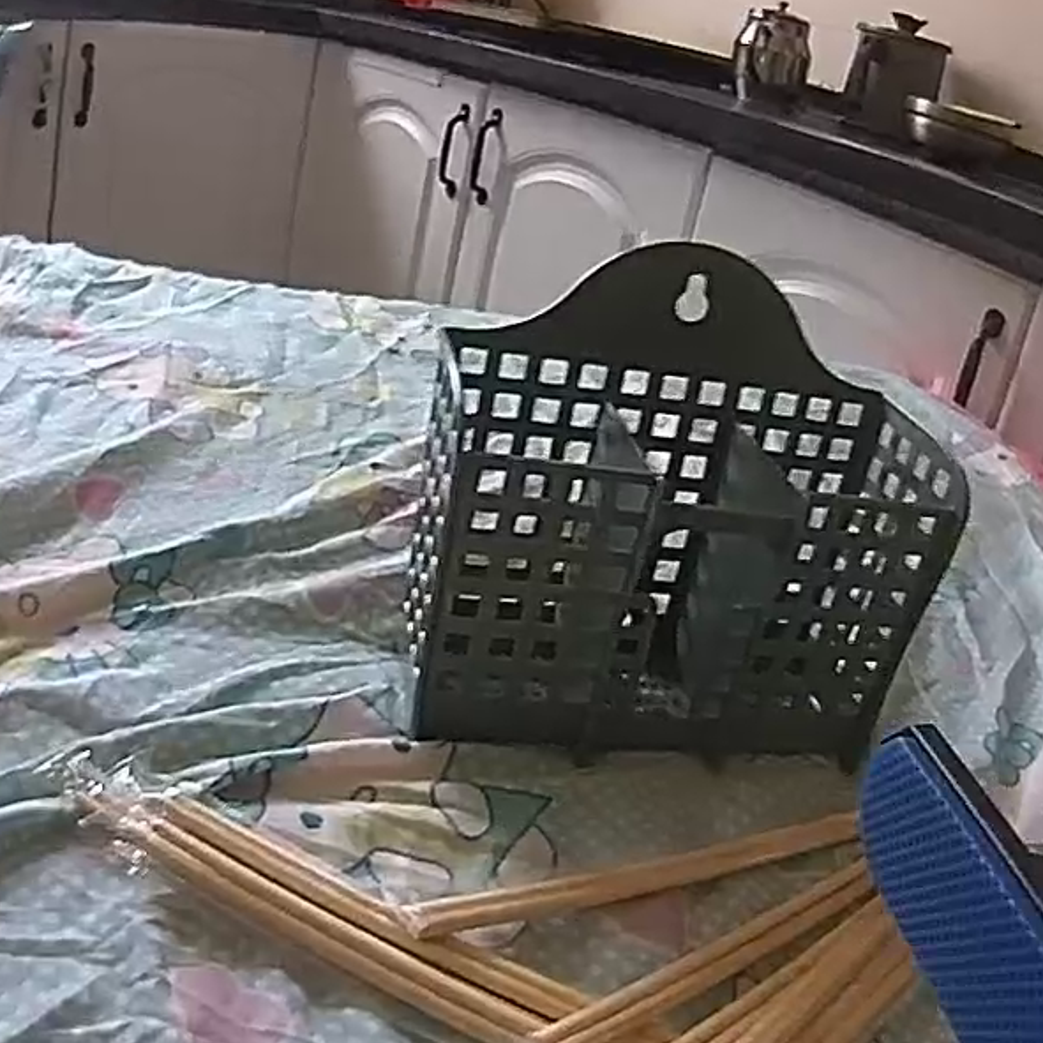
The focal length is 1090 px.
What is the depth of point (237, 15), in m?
1.555
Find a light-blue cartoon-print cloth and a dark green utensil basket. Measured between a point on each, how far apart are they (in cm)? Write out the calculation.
Light-blue cartoon-print cloth: at (82, 502), depth ≈ 44.6 cm
Dark green utensil basket: at (680, 540), depth ≈ 34.5 cm
Offset across the image ≈ 22.5 cm
Depth offset = 44.6 - 34.5 = 10.1 cm
Distance = √(offset across the image² + depth offset²) = √(22.5² + 10.1²) = 24.7 cm
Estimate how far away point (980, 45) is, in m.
1.274
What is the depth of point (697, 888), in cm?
30.2
